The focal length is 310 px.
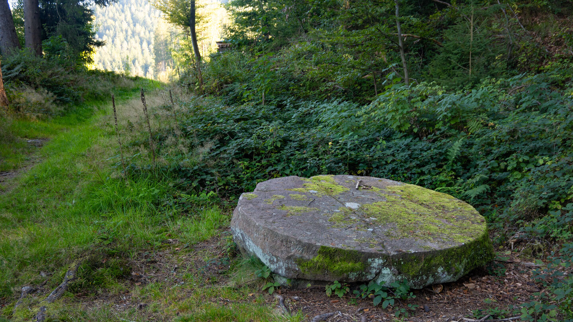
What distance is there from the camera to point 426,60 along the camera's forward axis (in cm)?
890

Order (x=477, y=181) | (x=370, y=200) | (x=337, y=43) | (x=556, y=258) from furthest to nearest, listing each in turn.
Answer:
1. (x=337, y=43)
2. (x=477, y=181)
3. (x=370, y=200)
4. (x=556, y=258)

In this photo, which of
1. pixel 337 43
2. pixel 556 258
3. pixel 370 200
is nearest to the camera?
pixel 556 258

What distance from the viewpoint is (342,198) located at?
10.7ft

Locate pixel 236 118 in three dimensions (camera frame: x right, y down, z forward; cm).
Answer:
(-100, -86, 622)

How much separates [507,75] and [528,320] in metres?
6.59

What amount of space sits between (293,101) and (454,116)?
13.6 ft

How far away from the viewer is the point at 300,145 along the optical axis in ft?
17.1

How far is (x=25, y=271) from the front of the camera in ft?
9.08

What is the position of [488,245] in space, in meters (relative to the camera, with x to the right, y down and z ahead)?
(1.70, 0.71, 2.61)

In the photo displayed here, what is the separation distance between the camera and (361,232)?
2.58 meters

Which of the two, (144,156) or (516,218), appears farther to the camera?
(144,156)

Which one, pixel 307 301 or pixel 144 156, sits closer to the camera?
pixel 307 301

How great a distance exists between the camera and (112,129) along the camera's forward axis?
7277mm

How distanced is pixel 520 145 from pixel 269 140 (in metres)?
3.44

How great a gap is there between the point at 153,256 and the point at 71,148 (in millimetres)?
4241

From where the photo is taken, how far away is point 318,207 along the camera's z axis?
120 inches

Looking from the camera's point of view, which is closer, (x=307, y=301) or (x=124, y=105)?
(x=307, y=301)

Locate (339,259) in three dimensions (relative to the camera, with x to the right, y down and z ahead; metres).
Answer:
(0.40, 0.75, 2.35)

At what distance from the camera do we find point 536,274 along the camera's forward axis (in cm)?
230

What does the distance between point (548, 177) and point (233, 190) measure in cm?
381

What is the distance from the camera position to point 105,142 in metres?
6.23

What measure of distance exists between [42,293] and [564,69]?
869cm
